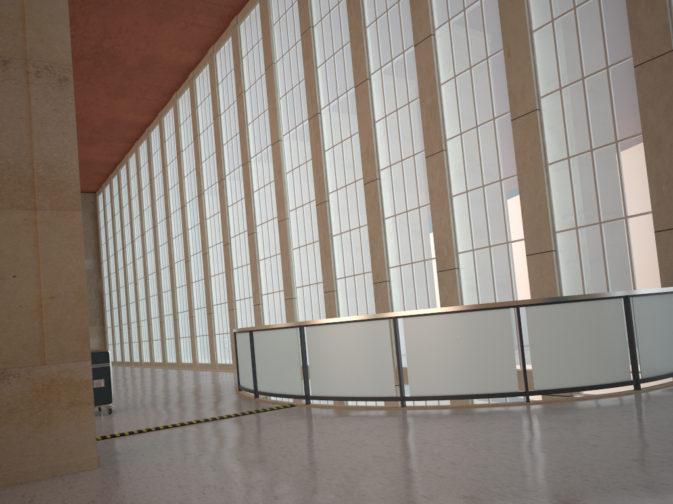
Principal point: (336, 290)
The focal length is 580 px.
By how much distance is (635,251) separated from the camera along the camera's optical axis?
1248 cm

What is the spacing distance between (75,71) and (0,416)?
103 ft

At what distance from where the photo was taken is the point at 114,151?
155ft

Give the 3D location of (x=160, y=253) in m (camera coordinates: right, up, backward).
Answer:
(-12.66, 2.63, -41.89)

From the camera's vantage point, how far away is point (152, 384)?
72.0 feet

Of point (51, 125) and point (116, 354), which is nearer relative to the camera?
point (51, 125)

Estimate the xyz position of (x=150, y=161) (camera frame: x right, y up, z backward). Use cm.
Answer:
(-1355, 938, -4244)

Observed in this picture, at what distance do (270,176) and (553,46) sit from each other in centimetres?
1525

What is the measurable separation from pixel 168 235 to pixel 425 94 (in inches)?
1036

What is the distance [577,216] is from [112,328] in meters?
50.7

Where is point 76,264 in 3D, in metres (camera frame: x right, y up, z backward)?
(-3.55, 0.35, -7.95)

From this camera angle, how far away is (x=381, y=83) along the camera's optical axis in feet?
64.2

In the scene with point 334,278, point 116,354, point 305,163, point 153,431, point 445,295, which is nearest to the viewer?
point 153,431

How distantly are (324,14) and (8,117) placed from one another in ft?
56.7

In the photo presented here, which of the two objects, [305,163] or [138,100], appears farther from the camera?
[138,100]

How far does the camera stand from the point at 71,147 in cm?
807

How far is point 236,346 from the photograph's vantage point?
1637cm

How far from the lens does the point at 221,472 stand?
6962 millimetres

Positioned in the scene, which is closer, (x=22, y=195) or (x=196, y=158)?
(x=22, y=195)

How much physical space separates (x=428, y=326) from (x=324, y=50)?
15.7 meters

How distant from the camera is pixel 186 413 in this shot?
12.8 m

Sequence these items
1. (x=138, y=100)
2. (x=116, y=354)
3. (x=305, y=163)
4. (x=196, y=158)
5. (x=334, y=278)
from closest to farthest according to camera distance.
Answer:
(x=334, y=278) → (x=305, y=163) → (x=196, y=158) → (x=138, y=100) → (x=116, y=354)

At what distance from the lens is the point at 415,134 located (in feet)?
59.8
